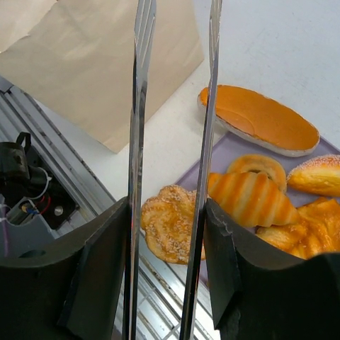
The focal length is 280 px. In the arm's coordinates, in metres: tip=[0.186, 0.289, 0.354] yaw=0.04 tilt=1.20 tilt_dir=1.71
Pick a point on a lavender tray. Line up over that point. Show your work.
Lavender tray: pixel (232, 144)
Spot straight below the gripper: (224, 242)
Error right in the image: about 0.022 m
Error up in the image: about 0.167 m
Image right, in the arm's axes = (cos(yaw), sin(yaw)) = (cos(0.04), sin(0.04)) = (0.999, 0.040)
Image up, in the arm's axes = (-sin(yaw), cos(yaw)) = (-0.040, 0.999)
Move = error right * image right + error up * image up = 0.022 * (0.999, 0.040) + 0.167 * (-0.040, 0.999) = (0.015, 0.168) m
New position = tip + move = (0.186, 0.289) + (0.015, 0.168) = (0.201, 0.457) m
Length of the move = sqrt(0.015^2 + 0.168^2) = 0.169 m
Lined up before moving (within 0.02 m)? 0.169 >= 0.02, so no
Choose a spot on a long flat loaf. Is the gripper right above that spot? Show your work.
Long flat loaf: pixel (258, 119)
Spot straight below the gripper: (224, 242)
Error right in the image: about 0.067 m
Error up in the image: about 0.186 m
Image right, in the arm's axes = (cos(yaw), sin(yaw)) = (cos(0.04), sin(0.04)) = (0.999, 0.040)
Image up, in the arm's axes = (-sin(yaw), cos(yaw)) = (-0.040, 0.999)
Move = error right * image right + error up * image up = 0.067 * (0.999, 0.040) + 0.186 * (-0.040, 0.999) = (0.059, 0.188) m
New position = tip + move = (0.186, 0.289) + (0.059, 0.188) = (0.245, 0.477) m
Length of the move = sqrt(0.059^2 + 0.188^2) = 0.197 m
Lined up (within 0.02 m)? 0.197 >= 0.02, so no
